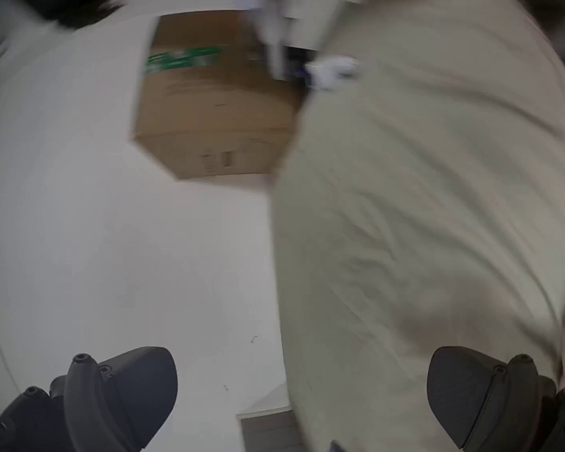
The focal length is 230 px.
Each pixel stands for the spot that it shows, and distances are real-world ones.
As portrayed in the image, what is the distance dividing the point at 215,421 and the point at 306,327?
4.123ft

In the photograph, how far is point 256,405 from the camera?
3.906ft

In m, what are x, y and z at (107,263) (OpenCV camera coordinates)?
(-0.986, 0.185, 1.009)

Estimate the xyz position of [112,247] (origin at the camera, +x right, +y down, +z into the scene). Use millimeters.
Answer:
(-939, 98, 1019)

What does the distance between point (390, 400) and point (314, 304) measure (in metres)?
0.332

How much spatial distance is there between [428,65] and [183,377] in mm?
1625

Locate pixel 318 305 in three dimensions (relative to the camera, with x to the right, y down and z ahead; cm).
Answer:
(9.0, 20.2, 54.5)

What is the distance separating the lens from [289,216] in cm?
72.5

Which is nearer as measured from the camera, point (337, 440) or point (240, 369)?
point (337, 440)

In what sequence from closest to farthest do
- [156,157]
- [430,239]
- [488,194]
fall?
1. [488,194]
2. [430,239]
3. [156,157]

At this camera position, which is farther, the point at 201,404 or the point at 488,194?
the point at 201,404

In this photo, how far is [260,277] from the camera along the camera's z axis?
121.8 cm

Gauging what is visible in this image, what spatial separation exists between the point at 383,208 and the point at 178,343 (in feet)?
4.262

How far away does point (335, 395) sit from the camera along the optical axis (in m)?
0.456

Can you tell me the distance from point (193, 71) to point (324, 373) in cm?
94.4

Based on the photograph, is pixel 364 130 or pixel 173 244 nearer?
pixel 364 130

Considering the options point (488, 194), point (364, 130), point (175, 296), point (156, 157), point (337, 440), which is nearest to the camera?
point (488, 194)

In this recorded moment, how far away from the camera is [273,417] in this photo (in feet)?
3.483

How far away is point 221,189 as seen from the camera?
116.9 centimetres

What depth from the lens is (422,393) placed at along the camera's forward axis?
199mm

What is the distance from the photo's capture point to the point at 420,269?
0.748 feet

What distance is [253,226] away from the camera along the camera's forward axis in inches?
47.69

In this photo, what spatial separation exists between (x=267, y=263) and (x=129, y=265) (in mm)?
778
